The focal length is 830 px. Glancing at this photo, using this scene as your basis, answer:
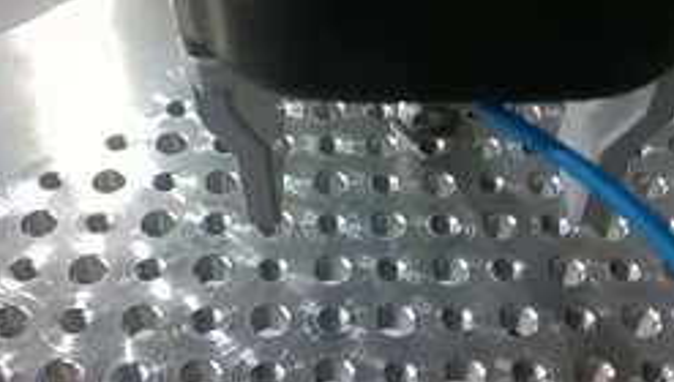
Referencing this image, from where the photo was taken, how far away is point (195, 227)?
0.206 m

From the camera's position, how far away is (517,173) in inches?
8.73

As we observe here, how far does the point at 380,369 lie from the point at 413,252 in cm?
3.4

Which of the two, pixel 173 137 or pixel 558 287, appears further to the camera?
pixel 173 137

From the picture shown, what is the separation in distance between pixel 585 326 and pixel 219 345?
3.27 inches

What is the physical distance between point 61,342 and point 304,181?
0.071 metres

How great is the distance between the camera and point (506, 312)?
0.192 meters

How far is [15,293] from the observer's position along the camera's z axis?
0.192 meters

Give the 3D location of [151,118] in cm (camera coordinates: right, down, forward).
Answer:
(-5.2, -2.0, 23.2)

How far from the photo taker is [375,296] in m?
0.194

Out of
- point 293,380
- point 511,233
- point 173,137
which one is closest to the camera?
point 293,380

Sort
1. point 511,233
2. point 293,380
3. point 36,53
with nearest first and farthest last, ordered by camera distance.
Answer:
point 293,380
point 511,233
point 36,53

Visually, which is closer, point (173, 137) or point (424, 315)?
point (424, 315)

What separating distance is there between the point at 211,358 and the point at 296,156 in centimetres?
6.4

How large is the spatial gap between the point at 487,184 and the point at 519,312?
0.133ft

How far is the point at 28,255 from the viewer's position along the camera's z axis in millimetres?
199

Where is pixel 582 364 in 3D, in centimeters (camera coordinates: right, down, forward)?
(5.4, 3.8, 18.3)

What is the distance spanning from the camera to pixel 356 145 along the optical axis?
8.94 inches

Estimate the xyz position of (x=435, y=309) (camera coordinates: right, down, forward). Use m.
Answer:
(0.023, 0.027, 0.191)

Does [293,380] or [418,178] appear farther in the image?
[418,178]

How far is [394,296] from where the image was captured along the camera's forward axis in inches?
7.64

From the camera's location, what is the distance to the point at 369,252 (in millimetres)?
203
